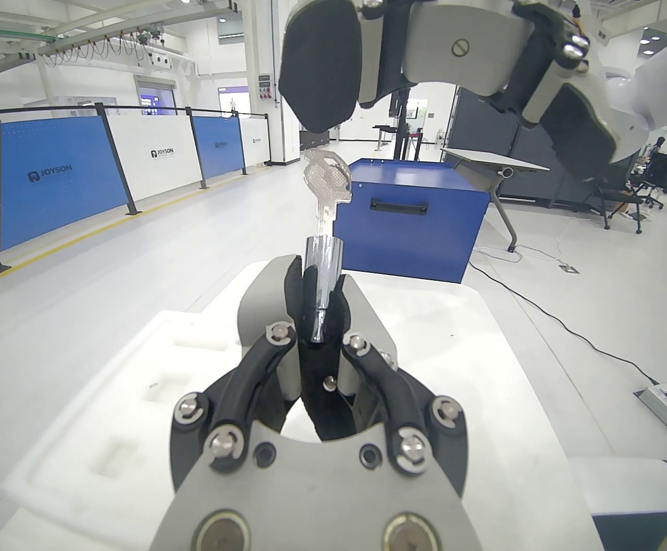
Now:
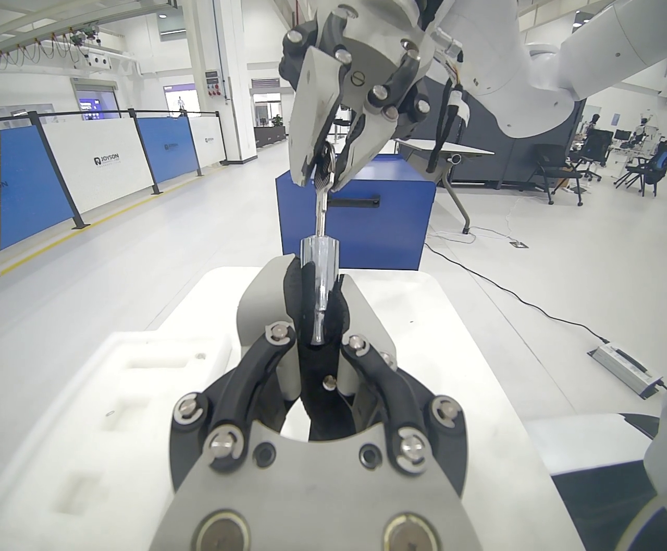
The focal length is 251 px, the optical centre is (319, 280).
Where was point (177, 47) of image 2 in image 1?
[234, 51]
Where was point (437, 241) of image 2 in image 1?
[478, 257]
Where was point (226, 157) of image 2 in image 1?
[270, 158]
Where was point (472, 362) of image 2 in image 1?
[516, 385]
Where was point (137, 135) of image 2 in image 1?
[191, 132]
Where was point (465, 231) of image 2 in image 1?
[510, 250]
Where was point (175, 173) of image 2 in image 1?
[223, 170]
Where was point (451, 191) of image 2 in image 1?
[498, 205]
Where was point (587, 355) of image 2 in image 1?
[633, 394]
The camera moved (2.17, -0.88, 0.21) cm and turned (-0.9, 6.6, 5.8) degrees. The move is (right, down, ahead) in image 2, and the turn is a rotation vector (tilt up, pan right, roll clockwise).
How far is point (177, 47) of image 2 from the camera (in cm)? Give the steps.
Match in image 1: (234, 51)
Lens distortion: too large to triangulate
Depth by eye: about 477.0 cm
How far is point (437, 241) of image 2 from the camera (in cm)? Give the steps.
Match in image 1: (478, 257)
Lens distortion: small
Corrected for the turn = (478, 257) rotated by (0.9, -6.6, -5.8) degrees = (437, 241)
Parallax in x = 437 - 437 = 0 px, too small to triangulate
Depth by eye: about 227.0 cm
